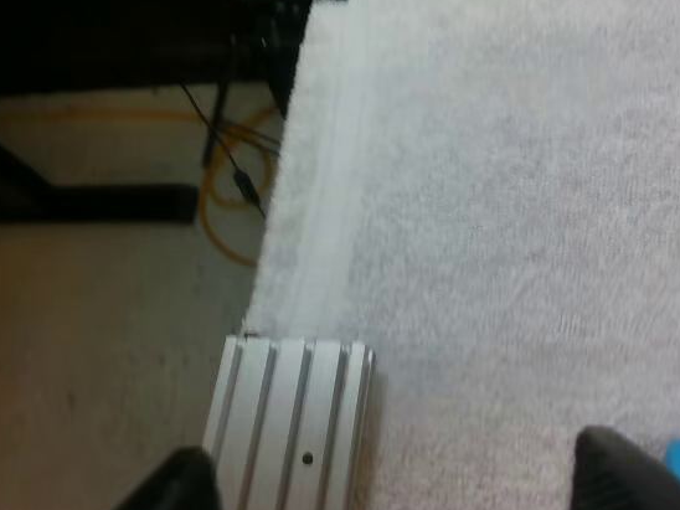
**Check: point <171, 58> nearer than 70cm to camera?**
nope

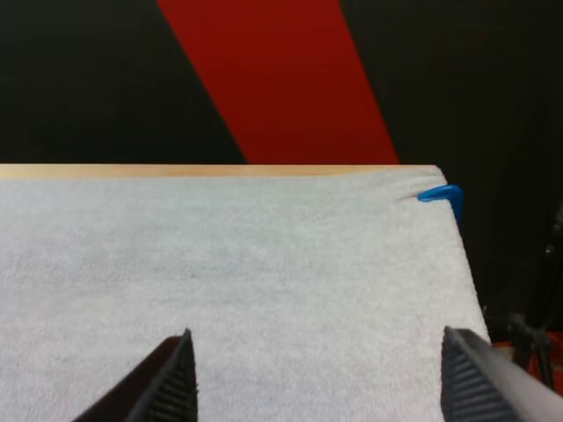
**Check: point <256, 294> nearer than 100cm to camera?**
yep

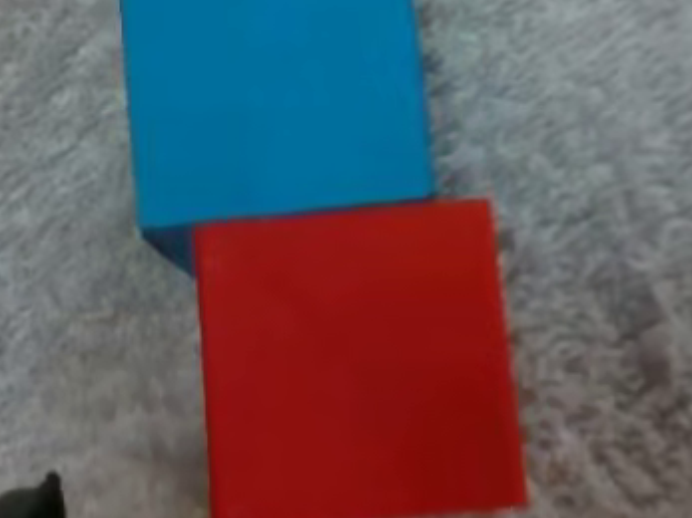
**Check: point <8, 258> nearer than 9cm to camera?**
nope

